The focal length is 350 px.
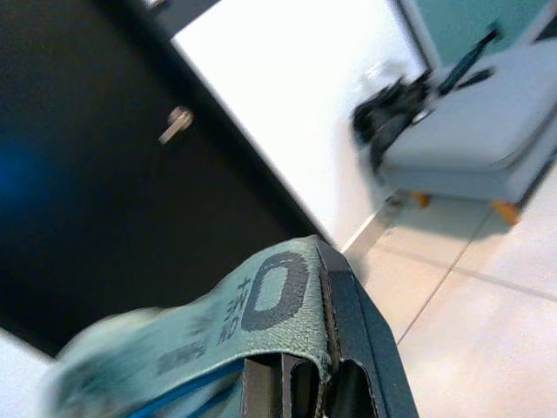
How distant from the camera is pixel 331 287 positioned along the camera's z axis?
83 millimetres

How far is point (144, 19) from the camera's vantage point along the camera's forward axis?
90.4cm

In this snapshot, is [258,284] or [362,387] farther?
[258,284]

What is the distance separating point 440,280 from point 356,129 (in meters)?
0.571

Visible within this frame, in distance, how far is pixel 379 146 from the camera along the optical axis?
114.3cm

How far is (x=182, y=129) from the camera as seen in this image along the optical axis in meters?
1.099

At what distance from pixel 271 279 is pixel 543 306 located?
104.0cm

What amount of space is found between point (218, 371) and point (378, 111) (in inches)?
46.92

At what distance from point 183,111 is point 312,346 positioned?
111.7 centimetres

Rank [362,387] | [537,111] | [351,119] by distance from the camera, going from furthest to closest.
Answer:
1. [351,119]
2. [537,111]
3. [362,387]

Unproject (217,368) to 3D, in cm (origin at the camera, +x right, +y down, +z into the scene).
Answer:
(-1.4, 3.7, 7.8)

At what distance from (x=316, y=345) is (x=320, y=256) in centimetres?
3.2

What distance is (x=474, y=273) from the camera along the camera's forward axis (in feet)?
3.384

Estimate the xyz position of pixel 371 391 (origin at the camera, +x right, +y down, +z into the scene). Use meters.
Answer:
(0.016, 0.034, 0.063)

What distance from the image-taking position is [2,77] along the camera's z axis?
0.866 meters

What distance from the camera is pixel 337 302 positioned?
77 millimetres

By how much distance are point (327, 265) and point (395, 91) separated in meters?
1.200

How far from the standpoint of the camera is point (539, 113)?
0.894m

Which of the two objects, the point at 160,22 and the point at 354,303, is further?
the point at 160,22

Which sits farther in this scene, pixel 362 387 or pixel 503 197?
pixel 503 197

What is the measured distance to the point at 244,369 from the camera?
74 millimetres

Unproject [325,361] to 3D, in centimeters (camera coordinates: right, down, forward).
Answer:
(0.9, 3.0, 6.6)

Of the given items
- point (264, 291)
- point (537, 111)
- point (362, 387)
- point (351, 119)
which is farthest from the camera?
point (351, 119)
